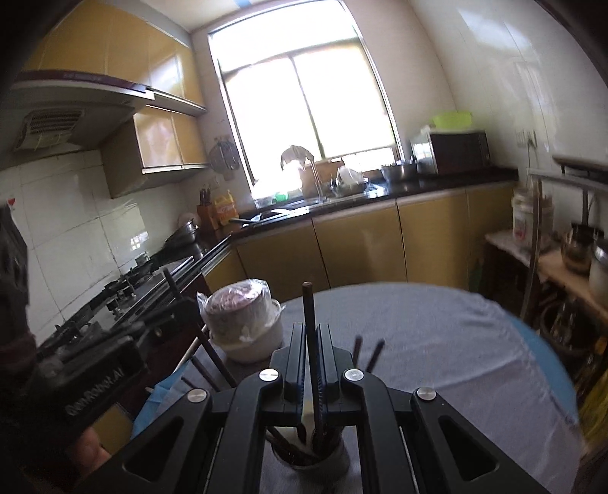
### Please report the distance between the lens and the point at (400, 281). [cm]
119 cm.

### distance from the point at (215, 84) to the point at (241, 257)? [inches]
55 in.

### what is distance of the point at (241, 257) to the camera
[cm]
121 cm.

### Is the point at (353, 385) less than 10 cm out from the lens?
Yes.

